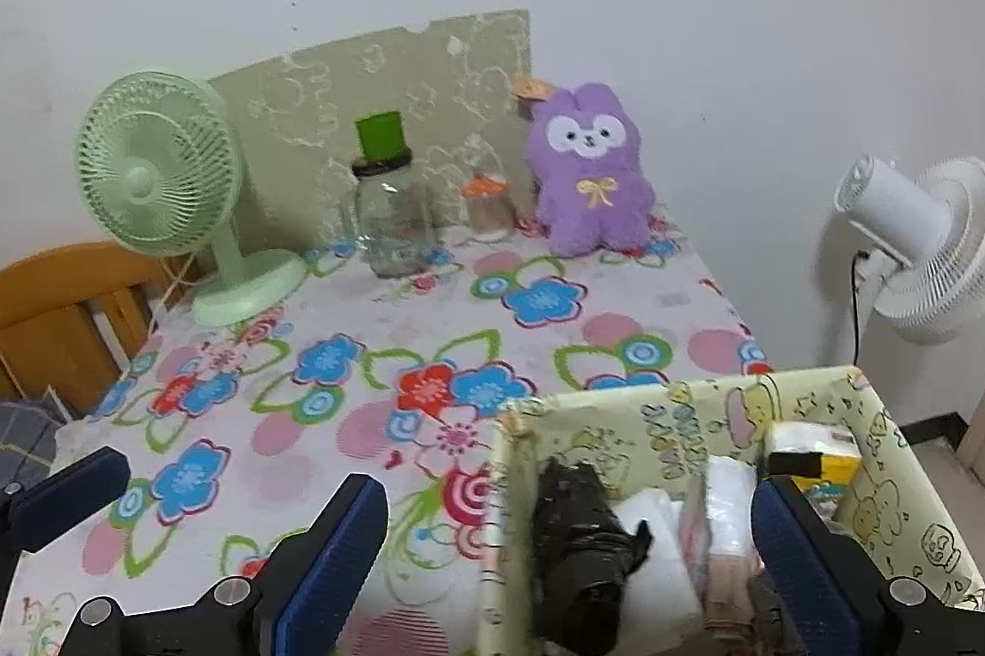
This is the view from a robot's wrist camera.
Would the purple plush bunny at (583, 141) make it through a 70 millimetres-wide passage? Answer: No.
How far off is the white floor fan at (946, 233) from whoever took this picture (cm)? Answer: 56.7
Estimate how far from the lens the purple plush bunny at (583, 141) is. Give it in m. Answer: 0.578
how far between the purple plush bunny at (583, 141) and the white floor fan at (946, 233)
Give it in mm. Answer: 498
